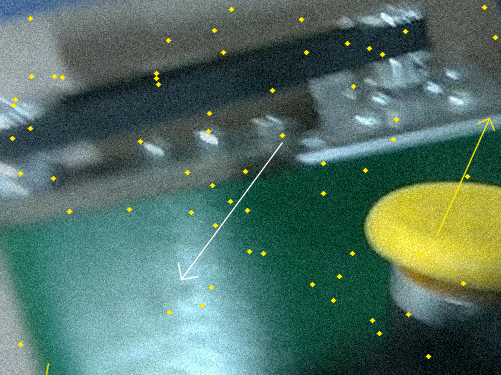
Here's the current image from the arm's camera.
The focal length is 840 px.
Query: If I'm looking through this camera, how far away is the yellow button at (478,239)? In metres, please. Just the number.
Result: 0.162
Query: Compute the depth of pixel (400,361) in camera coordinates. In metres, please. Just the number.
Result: 0.149
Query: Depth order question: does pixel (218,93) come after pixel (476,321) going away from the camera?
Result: yes
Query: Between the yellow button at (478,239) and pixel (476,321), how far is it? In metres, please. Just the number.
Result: 0.018
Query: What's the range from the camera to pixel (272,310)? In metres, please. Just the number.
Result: 0.223
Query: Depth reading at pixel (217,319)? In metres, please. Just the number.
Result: 0.224
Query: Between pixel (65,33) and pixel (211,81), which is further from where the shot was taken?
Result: pixel (65,33)
